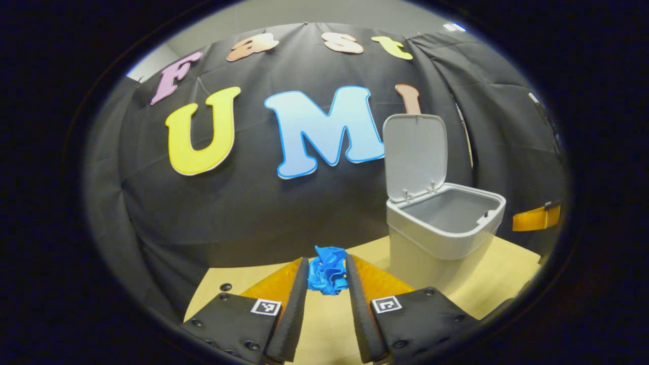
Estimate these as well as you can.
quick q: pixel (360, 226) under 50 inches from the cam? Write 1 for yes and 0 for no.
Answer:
1
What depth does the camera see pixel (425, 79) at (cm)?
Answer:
62.2 centimeters.
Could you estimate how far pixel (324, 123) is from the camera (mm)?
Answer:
527 millimeters.
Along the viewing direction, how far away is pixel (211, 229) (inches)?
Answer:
19.8 inches.
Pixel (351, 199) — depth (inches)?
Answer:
23.2 inches.
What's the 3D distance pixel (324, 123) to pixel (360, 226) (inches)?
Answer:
18.3 inches.
